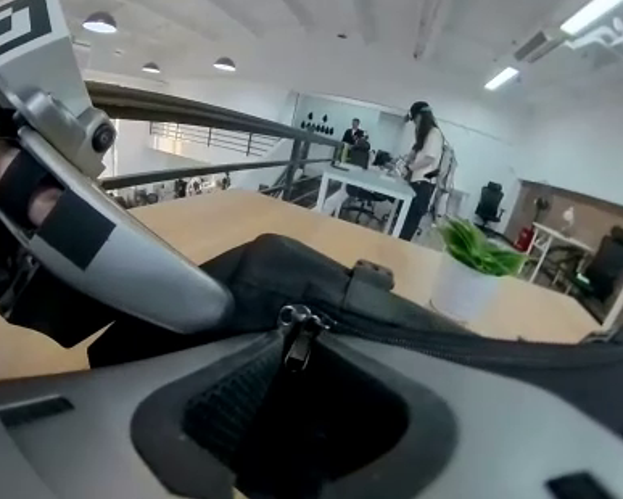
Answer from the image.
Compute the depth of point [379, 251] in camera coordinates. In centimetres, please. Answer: 57.3 centimetres
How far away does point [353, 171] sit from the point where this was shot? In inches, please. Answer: 90.9 inches
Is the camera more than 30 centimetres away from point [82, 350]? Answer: no
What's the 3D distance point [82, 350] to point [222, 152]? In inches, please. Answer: 277.8 inches
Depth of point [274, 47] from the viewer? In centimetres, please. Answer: 490.6 centimetres
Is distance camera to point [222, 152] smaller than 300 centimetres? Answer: no
